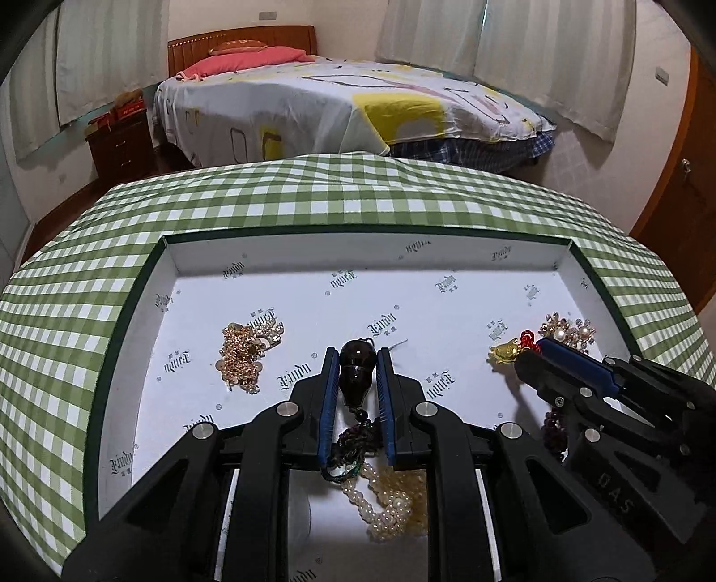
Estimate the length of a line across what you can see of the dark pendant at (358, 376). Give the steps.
True size: about 3.2 cm
Edges: (358, 339), (358, 408)
Size in the image = 408 - 339 = 69 px
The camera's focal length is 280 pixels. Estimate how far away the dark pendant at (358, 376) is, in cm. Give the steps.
Depth = focal length * true size / size in the image = 280 * 3.2 / 69 = 13.0 cm
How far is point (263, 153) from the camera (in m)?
0.535
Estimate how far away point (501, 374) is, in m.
0.144
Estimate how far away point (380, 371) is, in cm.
10.4
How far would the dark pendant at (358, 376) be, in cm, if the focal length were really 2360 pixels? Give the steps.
Depth = focal length * true size / size in the image = 2360 * 3.2 / 69 = 109.4 cm
